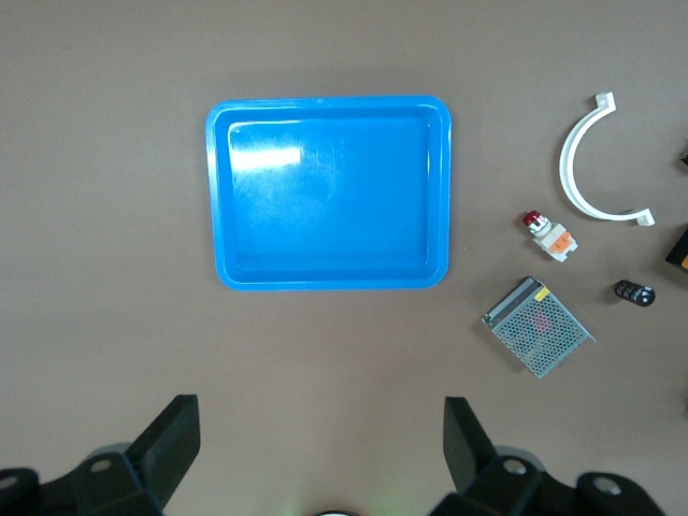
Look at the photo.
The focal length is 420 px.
Q1. closer to camera: the spot at pixel (143, 129) or the spot at pixel (42, 434)?
A1. the spot at pixel (143, 129)

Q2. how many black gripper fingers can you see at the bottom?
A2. two

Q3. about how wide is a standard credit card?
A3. about 8.6 cm

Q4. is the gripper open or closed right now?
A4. open

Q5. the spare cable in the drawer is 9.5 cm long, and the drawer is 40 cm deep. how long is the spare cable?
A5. 9.5 cm

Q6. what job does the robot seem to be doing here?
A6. probably sorting parts into a container

